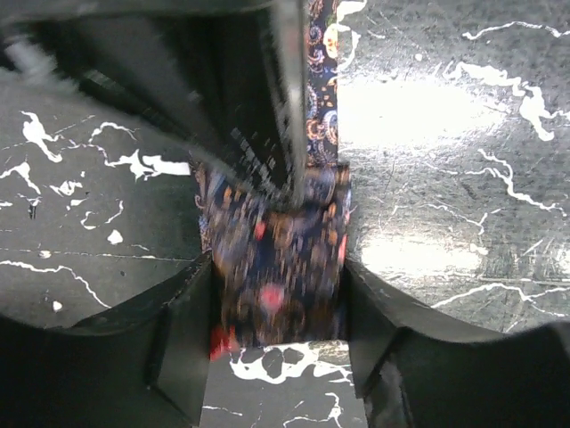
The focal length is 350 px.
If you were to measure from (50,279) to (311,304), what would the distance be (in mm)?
129

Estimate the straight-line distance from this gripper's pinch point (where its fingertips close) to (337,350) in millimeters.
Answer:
58

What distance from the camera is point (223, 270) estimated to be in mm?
125

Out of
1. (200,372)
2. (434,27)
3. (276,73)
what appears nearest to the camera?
(276,73)

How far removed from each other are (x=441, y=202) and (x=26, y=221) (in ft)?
0.619

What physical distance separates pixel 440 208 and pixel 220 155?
100 millimetres

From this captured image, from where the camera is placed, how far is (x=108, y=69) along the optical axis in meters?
0.086

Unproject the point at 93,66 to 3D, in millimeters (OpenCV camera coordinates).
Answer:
(-48, -37, 85)

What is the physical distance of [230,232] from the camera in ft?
0.402

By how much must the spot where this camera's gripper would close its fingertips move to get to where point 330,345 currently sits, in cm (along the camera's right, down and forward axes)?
(2.4, 4.4, 2.1)

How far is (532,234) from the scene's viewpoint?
15.4cm

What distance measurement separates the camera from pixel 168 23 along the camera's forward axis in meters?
0.069

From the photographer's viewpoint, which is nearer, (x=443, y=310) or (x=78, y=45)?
(x=78, y=45)

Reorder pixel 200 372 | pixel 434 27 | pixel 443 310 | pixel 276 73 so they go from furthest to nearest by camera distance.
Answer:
pixel 443 310 > pixel 434 27 > pixel 200 372 > pixel 276 73

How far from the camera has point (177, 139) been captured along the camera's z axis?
0.104 meters

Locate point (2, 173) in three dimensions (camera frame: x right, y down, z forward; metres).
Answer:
(-0.127, -0.020, 0.154)

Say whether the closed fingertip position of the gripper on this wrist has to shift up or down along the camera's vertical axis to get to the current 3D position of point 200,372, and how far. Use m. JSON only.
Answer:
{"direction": "down", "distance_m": 0.031}

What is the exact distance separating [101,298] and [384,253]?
5.39 inches

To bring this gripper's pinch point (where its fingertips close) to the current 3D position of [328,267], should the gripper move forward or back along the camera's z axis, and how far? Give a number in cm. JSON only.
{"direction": "back", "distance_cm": 2.5}

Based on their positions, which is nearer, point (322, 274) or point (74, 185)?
point (322, 274)

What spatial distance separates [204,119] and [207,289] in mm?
57

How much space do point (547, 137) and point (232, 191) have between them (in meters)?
0.133

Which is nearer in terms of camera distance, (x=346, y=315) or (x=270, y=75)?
(x=270, y=75)

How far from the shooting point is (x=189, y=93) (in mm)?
86

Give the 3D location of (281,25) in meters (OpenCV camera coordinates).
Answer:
(-0.001, -0.033, 0.060)

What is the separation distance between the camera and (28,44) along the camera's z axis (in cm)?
7.6

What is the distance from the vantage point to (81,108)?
0.146 meters
